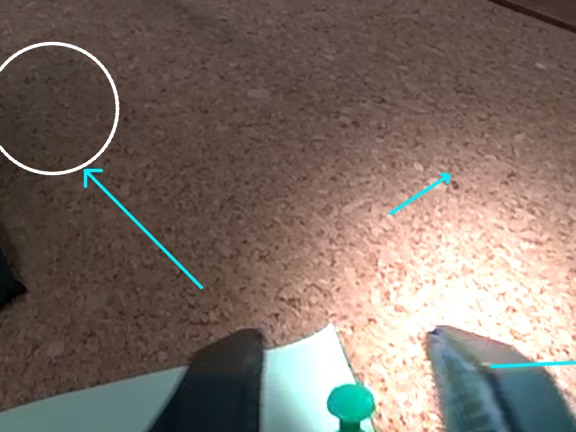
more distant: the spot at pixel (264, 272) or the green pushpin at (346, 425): spot at pixel (264, 272)
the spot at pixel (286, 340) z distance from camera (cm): 12.4
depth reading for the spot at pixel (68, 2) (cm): 22.3
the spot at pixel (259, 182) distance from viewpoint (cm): 15.5
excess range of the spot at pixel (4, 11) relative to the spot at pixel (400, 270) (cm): 8.5
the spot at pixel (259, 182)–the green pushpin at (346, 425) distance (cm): 6.9
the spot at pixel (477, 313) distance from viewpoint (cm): 12.7
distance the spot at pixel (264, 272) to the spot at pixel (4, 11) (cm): 13.9
